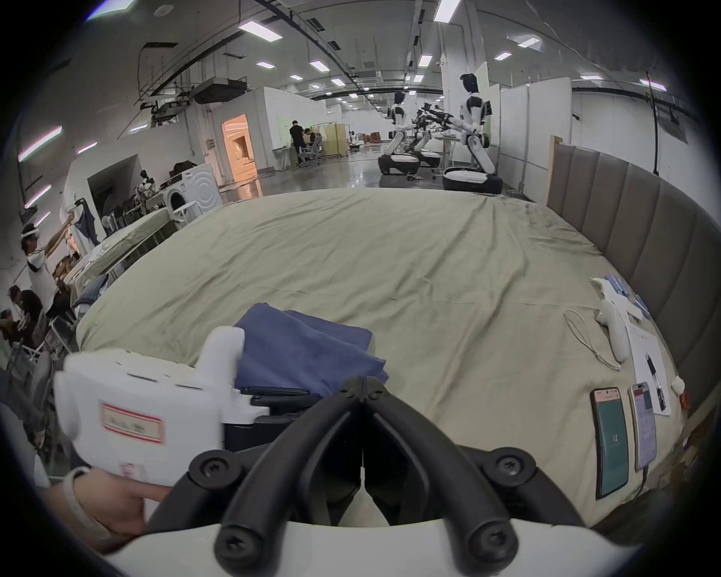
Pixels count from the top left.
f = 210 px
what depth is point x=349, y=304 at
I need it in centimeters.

34.0 centimeters

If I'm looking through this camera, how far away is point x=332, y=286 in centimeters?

38.0 centimeters

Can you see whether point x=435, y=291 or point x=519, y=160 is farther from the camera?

point x=519, y=160

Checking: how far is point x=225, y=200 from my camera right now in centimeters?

373.8 centimeters

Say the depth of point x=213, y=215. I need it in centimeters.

94.3 centimeters

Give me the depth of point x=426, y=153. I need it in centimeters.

403.7 centimeters

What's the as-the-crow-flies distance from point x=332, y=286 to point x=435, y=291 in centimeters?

18.0 centimeters

